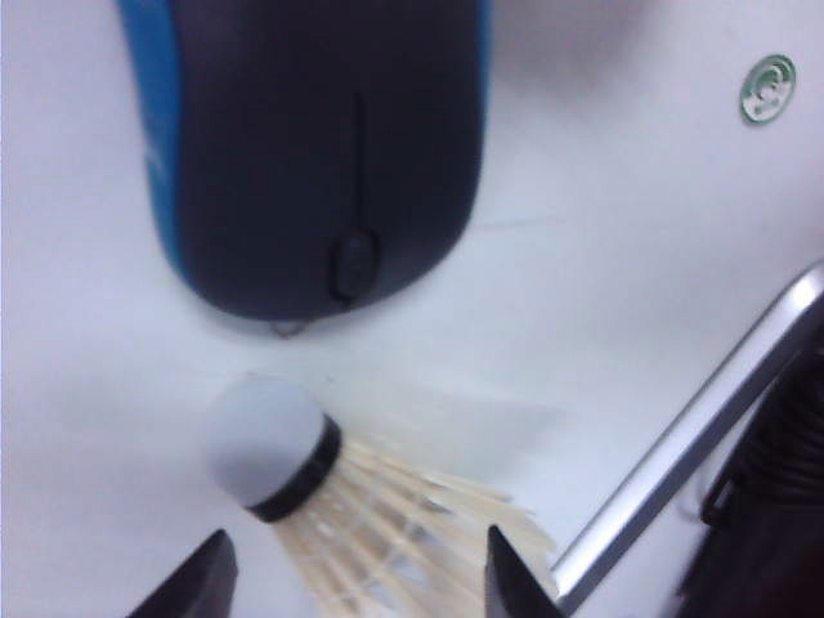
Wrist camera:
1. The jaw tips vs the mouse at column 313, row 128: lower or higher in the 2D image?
lower
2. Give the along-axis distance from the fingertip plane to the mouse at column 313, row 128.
1.9 centimeters
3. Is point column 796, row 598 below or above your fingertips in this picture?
below
